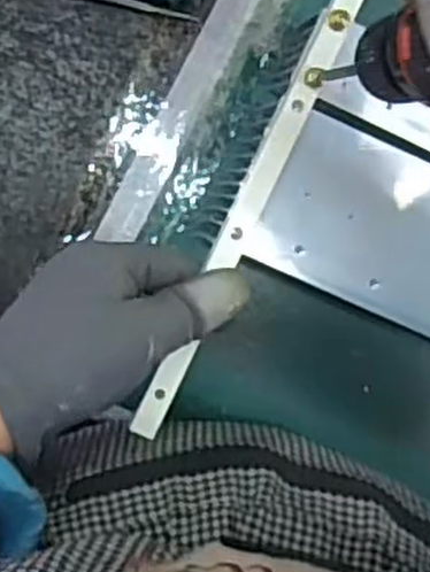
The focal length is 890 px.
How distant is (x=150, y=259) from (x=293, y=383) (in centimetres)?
13.2

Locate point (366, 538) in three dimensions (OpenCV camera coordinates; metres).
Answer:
(0.064, 0.106, 0.395)

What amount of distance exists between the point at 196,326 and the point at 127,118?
0.431 feet

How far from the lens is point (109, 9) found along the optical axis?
1.475 feet

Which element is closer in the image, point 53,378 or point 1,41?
point 53,378

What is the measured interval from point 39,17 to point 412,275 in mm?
228

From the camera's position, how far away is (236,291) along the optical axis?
0.398m

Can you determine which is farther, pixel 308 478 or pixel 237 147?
pixel 237 147

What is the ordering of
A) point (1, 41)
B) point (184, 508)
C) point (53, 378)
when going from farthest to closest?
1. point (1, 41)
2. point (184, 508)
3. point (53, 378)

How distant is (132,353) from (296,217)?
0.348 ft

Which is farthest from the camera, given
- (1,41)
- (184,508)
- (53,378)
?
(1,41)

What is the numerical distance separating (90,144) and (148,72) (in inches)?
1.91

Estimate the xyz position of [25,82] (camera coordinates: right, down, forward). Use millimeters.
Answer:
(-98, -105, 448)

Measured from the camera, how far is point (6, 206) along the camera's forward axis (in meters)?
0.455

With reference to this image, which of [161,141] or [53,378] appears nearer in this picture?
[53,378]

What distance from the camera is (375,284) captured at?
42.9 cm

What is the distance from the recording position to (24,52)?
0.446 m

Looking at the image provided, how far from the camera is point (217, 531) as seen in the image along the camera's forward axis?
14.89 inches

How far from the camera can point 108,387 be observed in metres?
0.365

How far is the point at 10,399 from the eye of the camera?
0.345 metres

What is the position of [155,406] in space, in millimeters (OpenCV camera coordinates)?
(-27, 54, 410)

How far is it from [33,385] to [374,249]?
0.176 meters

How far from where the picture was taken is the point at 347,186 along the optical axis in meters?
0.422
